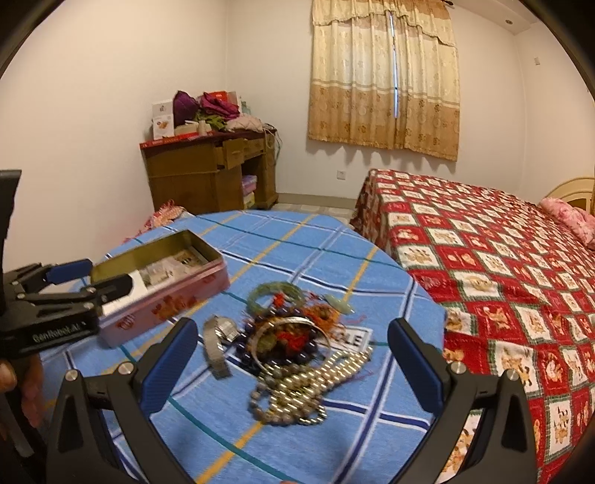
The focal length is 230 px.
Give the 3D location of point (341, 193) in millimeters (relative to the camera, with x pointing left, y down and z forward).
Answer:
(-522, -615, 2236)

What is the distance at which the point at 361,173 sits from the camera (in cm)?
207.3

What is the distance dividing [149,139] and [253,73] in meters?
1.293

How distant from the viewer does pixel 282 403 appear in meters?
0.159

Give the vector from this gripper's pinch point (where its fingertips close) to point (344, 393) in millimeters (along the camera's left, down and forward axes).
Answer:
(-45, 82, 35)

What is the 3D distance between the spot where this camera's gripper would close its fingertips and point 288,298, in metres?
0.155

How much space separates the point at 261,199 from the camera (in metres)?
2.081

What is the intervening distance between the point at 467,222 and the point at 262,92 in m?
2.136

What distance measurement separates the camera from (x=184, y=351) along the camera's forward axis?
88 millimetres

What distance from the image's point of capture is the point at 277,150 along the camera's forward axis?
7.001ft

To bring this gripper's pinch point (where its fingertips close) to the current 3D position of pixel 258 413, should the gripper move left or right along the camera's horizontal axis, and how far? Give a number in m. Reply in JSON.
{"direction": "left", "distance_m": 0.027}

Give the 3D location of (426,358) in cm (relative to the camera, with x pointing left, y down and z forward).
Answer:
(-5.2, 4.0, 6.8)

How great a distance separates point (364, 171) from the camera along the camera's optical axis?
2.053 m

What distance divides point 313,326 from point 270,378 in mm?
66

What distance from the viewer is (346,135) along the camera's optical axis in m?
1.858

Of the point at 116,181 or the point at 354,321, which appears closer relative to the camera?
the point at 354,321

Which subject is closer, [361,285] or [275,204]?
[361,285]

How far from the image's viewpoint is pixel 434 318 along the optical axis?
0.203 metres

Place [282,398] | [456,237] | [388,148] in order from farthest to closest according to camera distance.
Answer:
[388,148] > [456,237] > [282,398]

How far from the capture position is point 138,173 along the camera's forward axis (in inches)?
46.12

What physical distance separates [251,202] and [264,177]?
256 mm

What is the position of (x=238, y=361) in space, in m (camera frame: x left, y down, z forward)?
(0.051, 0.107, 0.206)

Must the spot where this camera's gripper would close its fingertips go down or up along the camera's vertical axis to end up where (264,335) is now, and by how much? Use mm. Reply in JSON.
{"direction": "down", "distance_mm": 38}

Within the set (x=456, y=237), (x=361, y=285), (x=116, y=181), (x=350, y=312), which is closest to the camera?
(x=350, y=312)

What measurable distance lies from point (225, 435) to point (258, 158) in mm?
1974

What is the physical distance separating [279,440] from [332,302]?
0.177 meters

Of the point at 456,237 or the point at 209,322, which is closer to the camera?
the point at 209,322
